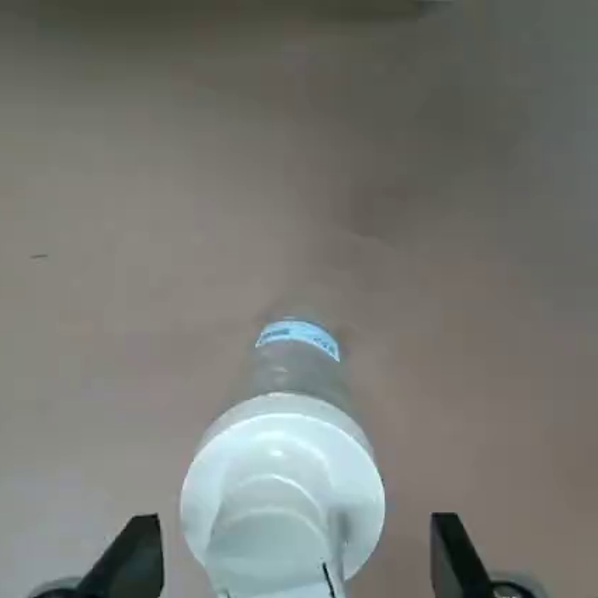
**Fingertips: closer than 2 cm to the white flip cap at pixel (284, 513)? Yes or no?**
no

